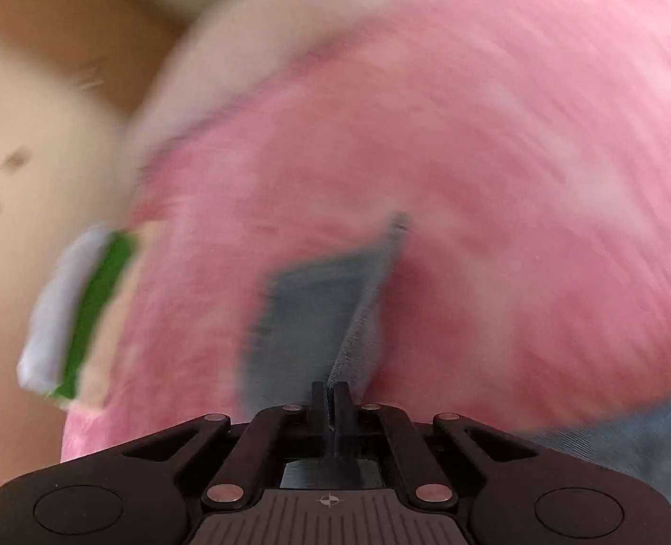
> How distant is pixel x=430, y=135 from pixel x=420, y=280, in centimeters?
About 11.0 cm.
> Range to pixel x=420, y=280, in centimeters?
About 18.3 cm.
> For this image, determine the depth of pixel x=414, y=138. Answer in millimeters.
About 232 mm.
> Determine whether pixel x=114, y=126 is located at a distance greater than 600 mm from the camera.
Yep.
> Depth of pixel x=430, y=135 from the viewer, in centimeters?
About 22.4 cm.
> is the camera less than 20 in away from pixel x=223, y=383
Yep.
